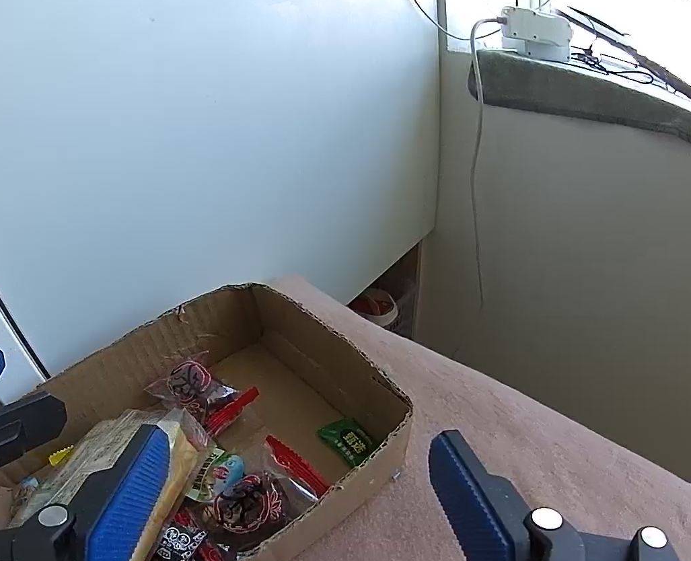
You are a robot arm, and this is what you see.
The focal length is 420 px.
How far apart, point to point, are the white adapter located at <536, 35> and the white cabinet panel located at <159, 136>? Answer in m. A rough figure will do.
0.55 m

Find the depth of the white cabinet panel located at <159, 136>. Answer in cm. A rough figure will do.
27 cm

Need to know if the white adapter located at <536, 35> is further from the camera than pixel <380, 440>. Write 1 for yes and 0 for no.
1

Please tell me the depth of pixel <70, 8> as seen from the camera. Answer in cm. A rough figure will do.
17 cm

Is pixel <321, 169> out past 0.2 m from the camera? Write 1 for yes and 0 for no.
1

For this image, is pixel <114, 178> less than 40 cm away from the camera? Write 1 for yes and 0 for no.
1

